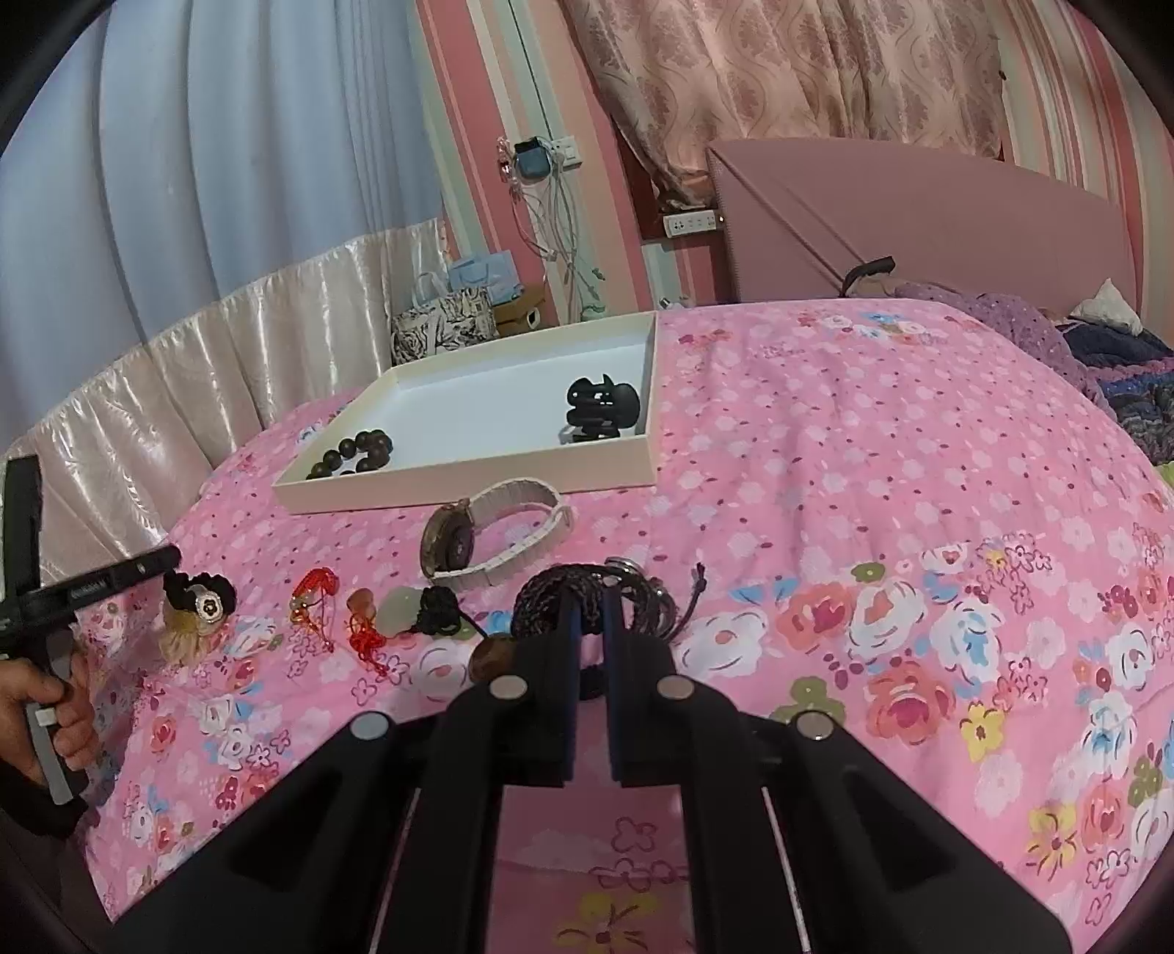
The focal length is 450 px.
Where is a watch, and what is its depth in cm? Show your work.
Pixel: (446, 544)
Endpoints: (420, 564), (568, 504)
Apparent size = √((568 - 420)² + (564 - 504)²) = 160 px
Physical size ≈ 8.2 cm
Depth = focal length · physical size / apparent size = 450 · 8.2 / 160 = 23.1 cm
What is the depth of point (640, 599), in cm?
18.7
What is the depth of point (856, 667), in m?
0.137
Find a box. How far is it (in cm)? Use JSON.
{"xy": [470, 419], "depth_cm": 39.9}
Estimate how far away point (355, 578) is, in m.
0.254
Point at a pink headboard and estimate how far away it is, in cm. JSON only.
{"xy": [808, 210], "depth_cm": 91.8}
